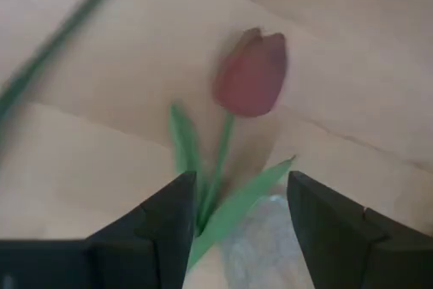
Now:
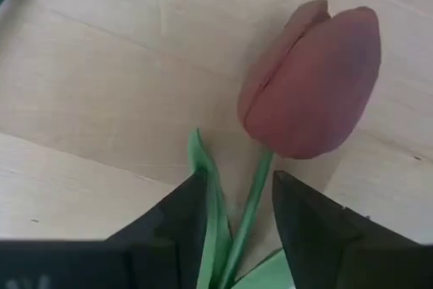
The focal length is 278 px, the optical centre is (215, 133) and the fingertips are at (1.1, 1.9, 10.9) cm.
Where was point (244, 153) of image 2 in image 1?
[212, 111]
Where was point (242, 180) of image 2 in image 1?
[212, 131]
